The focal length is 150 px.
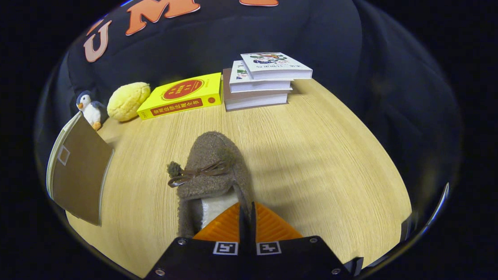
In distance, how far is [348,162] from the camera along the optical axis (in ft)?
0.681

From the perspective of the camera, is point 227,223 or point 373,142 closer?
point 227,223

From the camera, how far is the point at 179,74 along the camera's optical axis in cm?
53.4

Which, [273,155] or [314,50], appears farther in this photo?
[314,50]

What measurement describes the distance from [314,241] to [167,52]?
0.725 meters

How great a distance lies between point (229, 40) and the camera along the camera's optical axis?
0.444 metres

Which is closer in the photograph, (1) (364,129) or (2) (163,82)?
(1) (364,129)

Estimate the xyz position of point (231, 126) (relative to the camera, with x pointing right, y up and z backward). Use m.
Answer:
(-0.037, 0.032, -0.303)

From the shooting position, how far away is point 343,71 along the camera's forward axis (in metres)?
0.540

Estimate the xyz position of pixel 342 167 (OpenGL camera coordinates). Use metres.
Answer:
(0.154, -0.050, -0.204)

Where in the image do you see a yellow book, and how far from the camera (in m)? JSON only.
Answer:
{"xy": [182, 96], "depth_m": 0.350}

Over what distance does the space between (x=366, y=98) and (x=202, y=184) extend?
3.019 ft

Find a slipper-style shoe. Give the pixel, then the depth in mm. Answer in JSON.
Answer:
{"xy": [211, 170], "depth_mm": 148}

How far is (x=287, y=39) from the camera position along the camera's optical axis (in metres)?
0.458

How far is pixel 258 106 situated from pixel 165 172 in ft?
0.868

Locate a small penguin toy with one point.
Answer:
(89, 108)

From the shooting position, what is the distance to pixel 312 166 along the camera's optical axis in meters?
0.215

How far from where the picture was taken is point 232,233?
0.083 m

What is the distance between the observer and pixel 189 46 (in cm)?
43.9

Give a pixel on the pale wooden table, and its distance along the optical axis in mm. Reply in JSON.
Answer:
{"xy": [316, 156], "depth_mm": 227}

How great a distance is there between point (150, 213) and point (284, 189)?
222 millimetres
